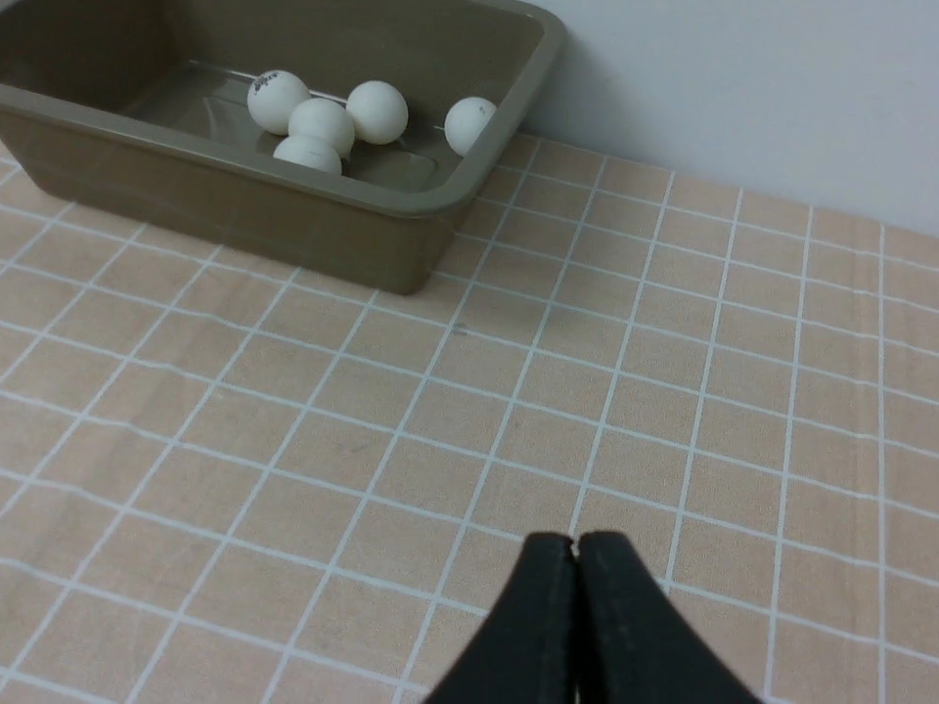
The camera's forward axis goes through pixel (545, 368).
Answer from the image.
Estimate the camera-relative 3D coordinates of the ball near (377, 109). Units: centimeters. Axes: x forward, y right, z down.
(56.7, -10.8, -16.5)
